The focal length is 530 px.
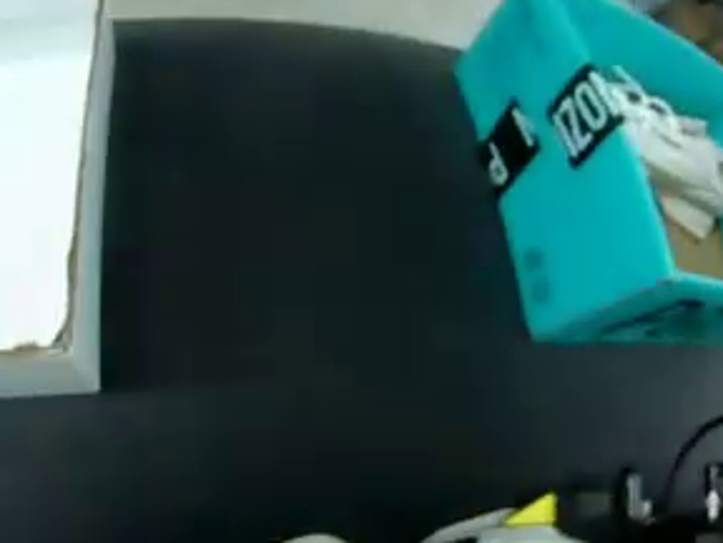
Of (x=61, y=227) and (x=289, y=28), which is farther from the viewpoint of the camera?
(x=289, y=28)

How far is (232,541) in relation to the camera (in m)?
0.29

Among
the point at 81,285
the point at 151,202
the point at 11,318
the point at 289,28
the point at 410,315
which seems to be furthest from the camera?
the point at 289,28

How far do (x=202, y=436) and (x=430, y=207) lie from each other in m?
0.25

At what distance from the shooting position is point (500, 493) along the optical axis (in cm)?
36.5

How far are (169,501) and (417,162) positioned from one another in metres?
0.33

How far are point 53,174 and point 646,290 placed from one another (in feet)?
1.35

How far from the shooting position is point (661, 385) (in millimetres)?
470

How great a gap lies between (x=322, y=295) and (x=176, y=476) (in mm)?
158

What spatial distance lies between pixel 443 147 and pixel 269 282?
21.1 cm

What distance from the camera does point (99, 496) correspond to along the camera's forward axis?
0.27 metres

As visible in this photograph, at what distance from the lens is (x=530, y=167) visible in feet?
1.36

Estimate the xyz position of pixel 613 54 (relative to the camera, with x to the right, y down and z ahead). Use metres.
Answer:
(0.269, -0.236, 0.477)

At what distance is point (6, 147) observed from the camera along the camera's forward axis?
335mm

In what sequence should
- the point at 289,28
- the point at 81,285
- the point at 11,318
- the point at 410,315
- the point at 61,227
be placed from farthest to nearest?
the point at 289,28, the point at 410,315, the point at 61,227, the point at 11,318, the point at 81,285

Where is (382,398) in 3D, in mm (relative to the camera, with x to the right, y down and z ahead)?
(16, 86, 358)

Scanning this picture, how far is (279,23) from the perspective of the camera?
46.6cm

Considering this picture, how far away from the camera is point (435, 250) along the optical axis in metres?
0.42

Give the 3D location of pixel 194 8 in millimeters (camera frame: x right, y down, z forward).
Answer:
(-142, -266, 460)

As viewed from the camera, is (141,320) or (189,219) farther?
(189,219)

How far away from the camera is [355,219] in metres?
0.40

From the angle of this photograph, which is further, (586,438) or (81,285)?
(586,438)

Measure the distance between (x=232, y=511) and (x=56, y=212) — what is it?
9.46 inches
